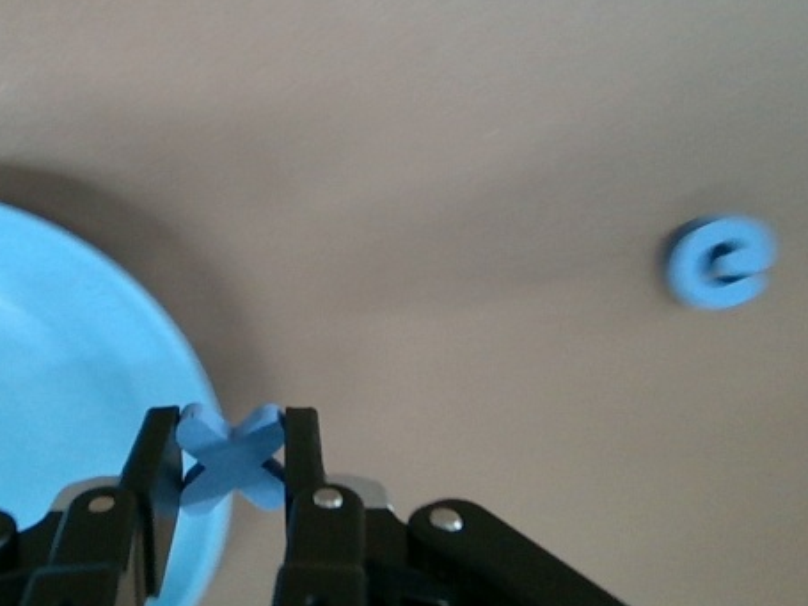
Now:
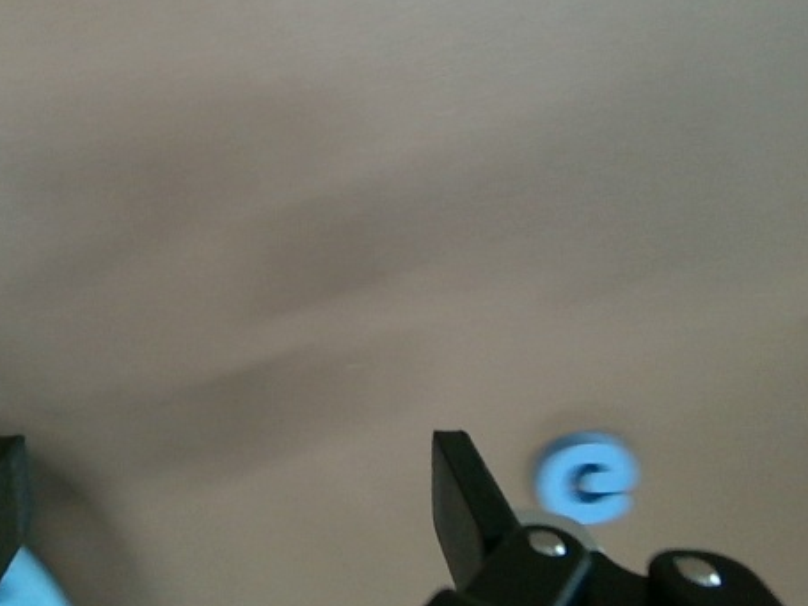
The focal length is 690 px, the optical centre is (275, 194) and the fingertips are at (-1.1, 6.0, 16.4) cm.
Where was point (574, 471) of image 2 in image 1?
[707, 254]
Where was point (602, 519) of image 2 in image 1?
[734, 303]
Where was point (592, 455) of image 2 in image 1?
[723, 236]
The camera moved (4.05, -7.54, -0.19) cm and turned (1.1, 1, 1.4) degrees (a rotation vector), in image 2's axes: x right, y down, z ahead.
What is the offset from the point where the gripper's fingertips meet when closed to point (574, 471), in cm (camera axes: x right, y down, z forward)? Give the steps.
Match in image 1: (707, 254)
Lens distortion: small
With the camera's turn undone = (707, 254) rotated by (-1.1, -1, -1.4) degrees = (693, 256)
Disparity in y = 256 - 471 = -215 px
Pixels from centre = 256 - 194 = 62 px
Depth = (focal length × move down - pixels from centre × move ahead) / disparity = (690 × (-7.54) - 62 × (-0.19)) / (-215) = (-5202.6 - (-11.78)) / (-215) = -5190.82 / (-215) = 24.1 cm
Right of the camera ≈ 10.6 cm
Down from the camera ≈ 9.8 cm
From the fingertips = (right, down, depth) - fingertips = (10.6, 9.8, 24.1) - (-1.1, 6.0, 16.4) = (11.7, 3.8, 7.7) cm
Is that point where the fingertips would close? no
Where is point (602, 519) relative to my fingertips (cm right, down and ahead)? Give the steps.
Match in image 1: (734, 303)
Lens distortion: small
With the camera's turn undone = (734, 303) rotated by (-1.1, -1, -1.4) degrees = (721, 304)
Disparity in y = 304 - 519 = -215 px
Pixels from centre = 304 - 194 = 110 px
Depth = (focal length × move down - pixels from centre × move ahead) / disparity = (690 × (-7.54) - 110 × (-0.19)) / (-215) = (-5202.6 - (-20.9)) / (-215) = -5181.7 / (-215) = 24.1 cm
Right of the camera ≈ 11.6 cm
Down from the camera ≈ 11.5 cm
From the fingertips = (right, down, depth) - fingertips = (11.6, 11.5, 24.1) - (-1.1, 6.0, 16.4) = (12.7, 5.5, 7.7) cm
Is that point where the fingertips would close? no
